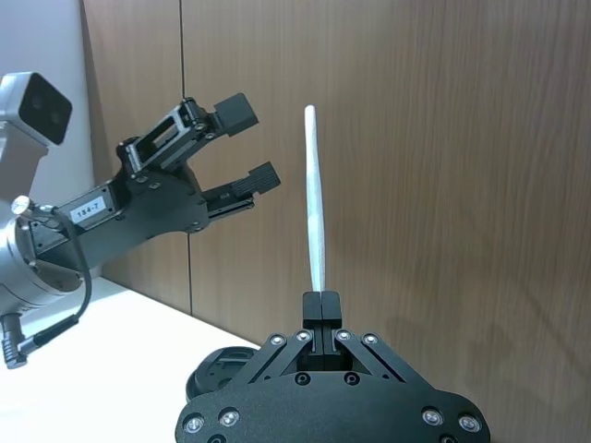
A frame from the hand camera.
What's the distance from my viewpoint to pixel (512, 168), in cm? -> Approximately 34.6cm.
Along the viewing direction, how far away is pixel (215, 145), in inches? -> Approximately 23.3in.
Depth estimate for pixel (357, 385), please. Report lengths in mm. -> Approximately 113mm.
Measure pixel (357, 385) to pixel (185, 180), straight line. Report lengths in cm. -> Approximately 14.8cm.
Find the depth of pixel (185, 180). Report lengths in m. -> Approximately 0.209m.
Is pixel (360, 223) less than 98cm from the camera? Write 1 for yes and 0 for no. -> 1
